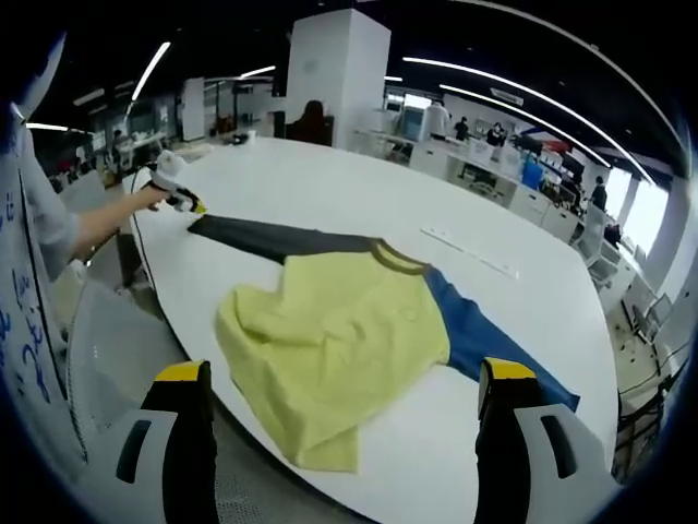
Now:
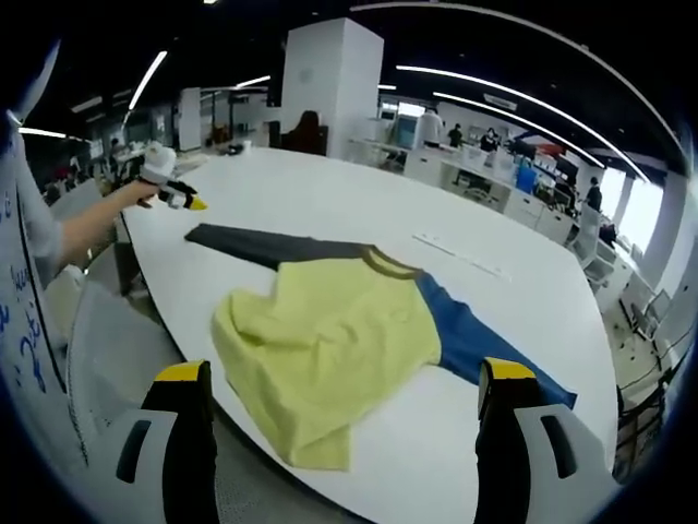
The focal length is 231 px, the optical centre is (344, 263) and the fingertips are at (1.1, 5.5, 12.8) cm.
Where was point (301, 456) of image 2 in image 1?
[308, 458]
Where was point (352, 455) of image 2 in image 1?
[360, 457]
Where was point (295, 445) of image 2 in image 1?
[302, 447]
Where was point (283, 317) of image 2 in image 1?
[288, 313]
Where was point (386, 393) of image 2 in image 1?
[395, 393]
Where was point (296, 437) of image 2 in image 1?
[303, 438]
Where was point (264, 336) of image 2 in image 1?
[270, 333]
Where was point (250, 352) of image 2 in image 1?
[255, 349]
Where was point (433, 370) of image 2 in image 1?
[442, 370]
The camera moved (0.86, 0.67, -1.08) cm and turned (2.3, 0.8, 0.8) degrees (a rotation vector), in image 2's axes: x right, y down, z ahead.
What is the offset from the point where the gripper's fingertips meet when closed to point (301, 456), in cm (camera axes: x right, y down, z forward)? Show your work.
In image 1: (308, 458)
Lens distortion: too large to triangulate
Depth by eye ≈ 18.0 cm
Right of the camera ≈ -4.6 cm
Down from the camera ≈ 20.8 cm
Offset = (right, down, depth) − fingertips = (-4.6, 20.8, 18.0) − (1.1, 5.5, 12.8) = (-5.7, 15.3, 5.2) cm
Between the fingers? no
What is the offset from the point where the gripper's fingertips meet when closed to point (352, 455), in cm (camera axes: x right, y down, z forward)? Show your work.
In image 1: (360, 457)
Lens distortion: too large to triangulate
Depth by eye ≈ 19.2 cm
Right of the camera ≈ 0.9 cm
Down from the camera ≈ 21.5 cm
Offset = (right, down, depth) − fingertips = (0.9, 21.5, 19.2) − (1.1, 5.5, 12.8) = (-0.2, 16.0, 6.4) cm
Between the fingers? no
